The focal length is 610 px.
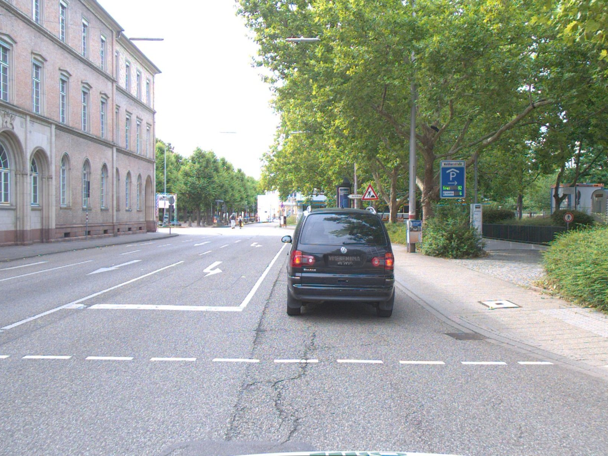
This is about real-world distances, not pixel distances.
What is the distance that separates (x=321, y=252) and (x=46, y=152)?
2568 cm

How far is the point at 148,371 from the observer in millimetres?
6460

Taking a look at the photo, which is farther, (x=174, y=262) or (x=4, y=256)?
(x=4, y=256)

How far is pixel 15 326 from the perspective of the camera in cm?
903

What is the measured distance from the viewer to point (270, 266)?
63.5 feet

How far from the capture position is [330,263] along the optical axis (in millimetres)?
8939

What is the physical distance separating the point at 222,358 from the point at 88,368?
1.45m

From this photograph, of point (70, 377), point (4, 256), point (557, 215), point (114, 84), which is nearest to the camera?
point (70, 377)

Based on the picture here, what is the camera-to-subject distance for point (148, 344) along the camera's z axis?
7828mm

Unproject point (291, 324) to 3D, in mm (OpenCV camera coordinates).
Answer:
(-184, 1397, 9370)

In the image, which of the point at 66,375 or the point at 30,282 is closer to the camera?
the point at 66,375

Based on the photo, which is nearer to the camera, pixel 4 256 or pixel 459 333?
pixel 459 333

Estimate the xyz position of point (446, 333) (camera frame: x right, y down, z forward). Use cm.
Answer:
(208, 147, 891)

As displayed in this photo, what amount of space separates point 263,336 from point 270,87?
1992 centimetres

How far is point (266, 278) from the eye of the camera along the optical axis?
15901 millimetres

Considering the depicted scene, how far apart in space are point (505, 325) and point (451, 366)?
9.44 feet

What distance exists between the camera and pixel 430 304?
1177 cm

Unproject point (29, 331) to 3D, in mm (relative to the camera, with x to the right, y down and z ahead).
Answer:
(-3757, 1354, 8558)

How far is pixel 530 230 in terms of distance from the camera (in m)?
31.0

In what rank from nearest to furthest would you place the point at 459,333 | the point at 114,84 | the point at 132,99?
the point at 459,333, the point at 114,84, the point at 132,99

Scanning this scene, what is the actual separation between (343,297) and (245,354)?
2.19 meters

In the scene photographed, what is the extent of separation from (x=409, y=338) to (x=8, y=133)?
2432cm

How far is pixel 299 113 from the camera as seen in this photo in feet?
133
